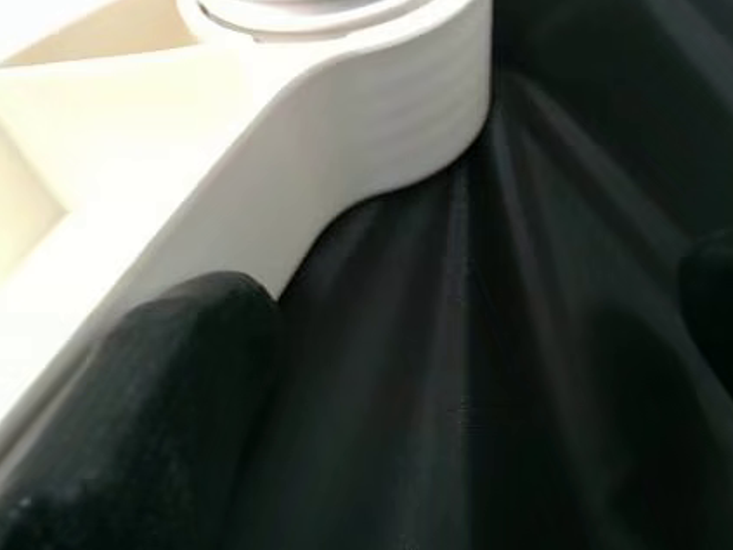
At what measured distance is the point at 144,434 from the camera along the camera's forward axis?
64 mm

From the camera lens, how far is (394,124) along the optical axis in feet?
0.437

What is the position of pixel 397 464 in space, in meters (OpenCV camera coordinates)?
(0.005, 0.029, 0.112)

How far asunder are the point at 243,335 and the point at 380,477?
3.6cm

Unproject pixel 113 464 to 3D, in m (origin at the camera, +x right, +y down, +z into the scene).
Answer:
(-0.020, 0.015, 0.060)

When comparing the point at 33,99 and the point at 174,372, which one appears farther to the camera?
the point at 33,99

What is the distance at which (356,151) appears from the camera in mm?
137

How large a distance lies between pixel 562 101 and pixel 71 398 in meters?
0.133

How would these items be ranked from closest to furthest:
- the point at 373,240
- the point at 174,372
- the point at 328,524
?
the point at 174,372
the point at 328,524
the point at 373,240

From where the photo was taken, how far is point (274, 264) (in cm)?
12.8

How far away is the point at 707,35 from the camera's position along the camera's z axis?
0.162 meters

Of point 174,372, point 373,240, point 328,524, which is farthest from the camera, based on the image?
point 373,240

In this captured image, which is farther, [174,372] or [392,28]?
[392,28]

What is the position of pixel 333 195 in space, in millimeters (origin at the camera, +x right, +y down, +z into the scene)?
(-7, -16, 144)

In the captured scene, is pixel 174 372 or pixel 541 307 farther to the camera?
pixel 541 307

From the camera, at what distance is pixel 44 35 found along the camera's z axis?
14.1 centimetres

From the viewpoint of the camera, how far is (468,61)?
13.2cm

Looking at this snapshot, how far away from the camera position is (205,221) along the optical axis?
9.7cm

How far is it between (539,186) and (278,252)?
0.059 meters

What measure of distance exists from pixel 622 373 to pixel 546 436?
17 millimetres

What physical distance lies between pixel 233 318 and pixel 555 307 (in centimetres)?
6.4

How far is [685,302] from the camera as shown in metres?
0.097
